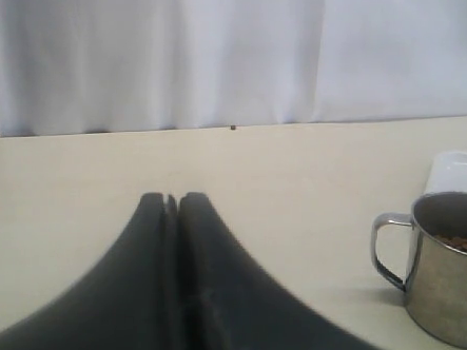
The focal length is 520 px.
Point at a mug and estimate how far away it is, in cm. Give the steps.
Location: (461, 294)
Endpoints: (445, 192), (445, 342)
Apparent size = 342 - 192 = 150 px
True size ≈ 10.0 cm
Depth = focal length * true size / apparent size = 520 * 10.0 / 150 = 34.7 cm
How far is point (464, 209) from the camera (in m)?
0.374
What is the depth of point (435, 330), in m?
0.357
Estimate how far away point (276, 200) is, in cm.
52.1
